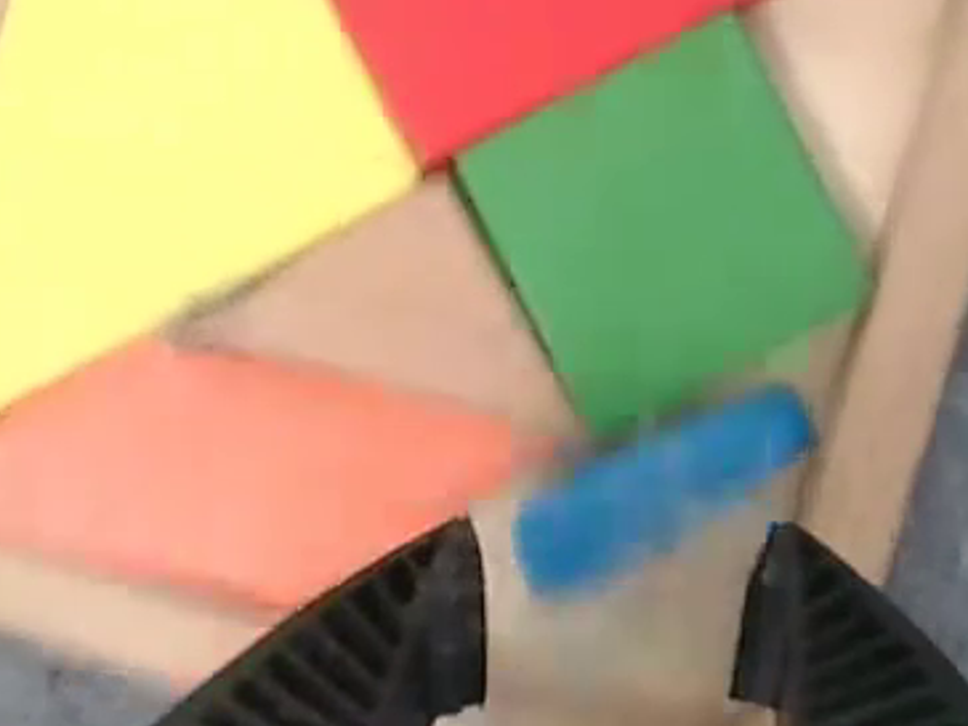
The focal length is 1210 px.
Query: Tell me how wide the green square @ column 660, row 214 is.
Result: 3.9 cm
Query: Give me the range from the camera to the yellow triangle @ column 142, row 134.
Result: 14.8 cm
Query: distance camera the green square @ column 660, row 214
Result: 14.7 cm
